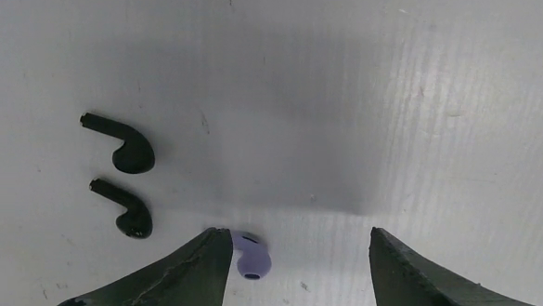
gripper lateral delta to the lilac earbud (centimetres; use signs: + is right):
-1.9
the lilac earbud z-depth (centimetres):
16.1
